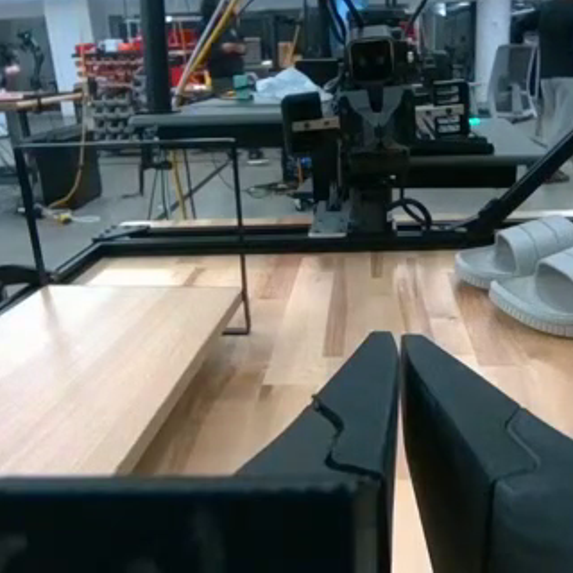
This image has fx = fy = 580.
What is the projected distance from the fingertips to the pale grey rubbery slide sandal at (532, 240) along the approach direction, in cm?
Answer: 39.0 centimetres along the approach axis.
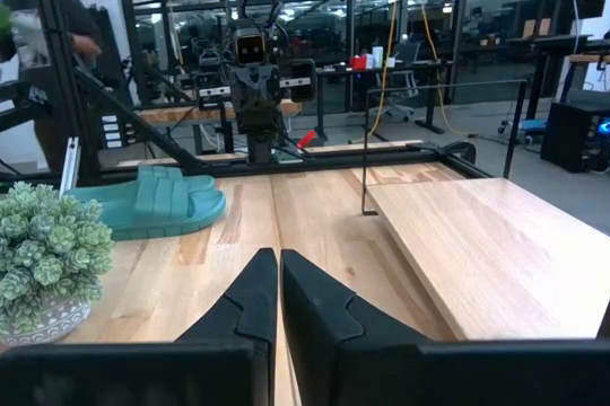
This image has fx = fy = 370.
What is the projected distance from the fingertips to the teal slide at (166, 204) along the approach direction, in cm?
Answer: 39.5 centimetres along the approach axis.
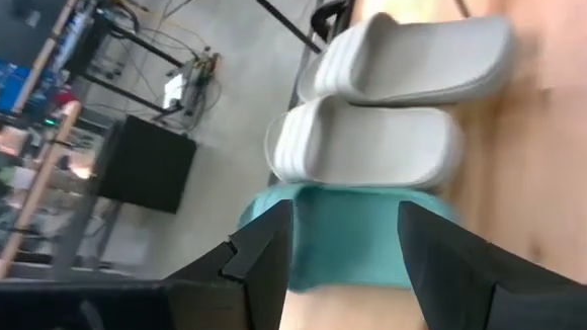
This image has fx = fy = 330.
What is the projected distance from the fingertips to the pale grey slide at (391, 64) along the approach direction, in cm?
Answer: 26.5 centimetres along the approach axis.
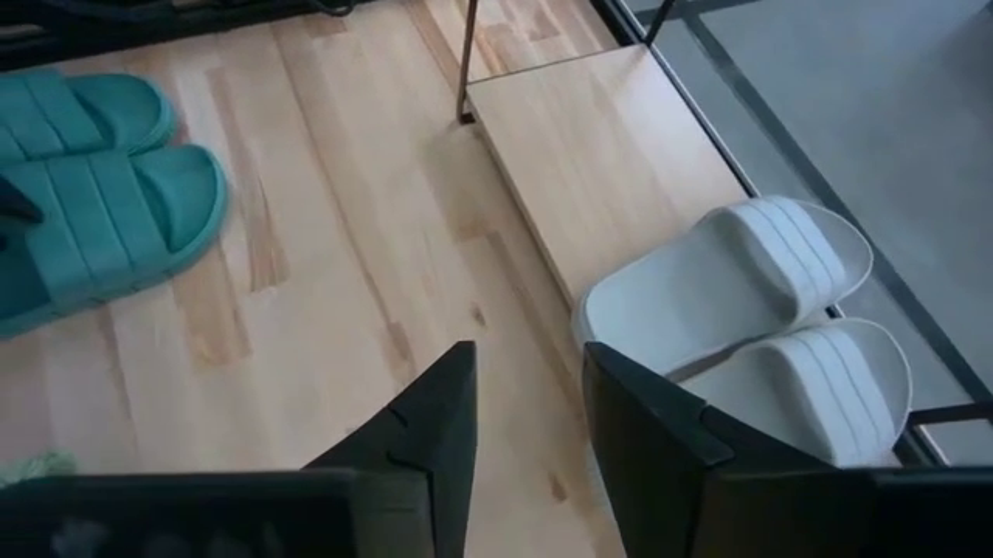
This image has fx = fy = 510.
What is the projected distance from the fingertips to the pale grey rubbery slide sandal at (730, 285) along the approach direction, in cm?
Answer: 25.6 centimetres along the approach axis.
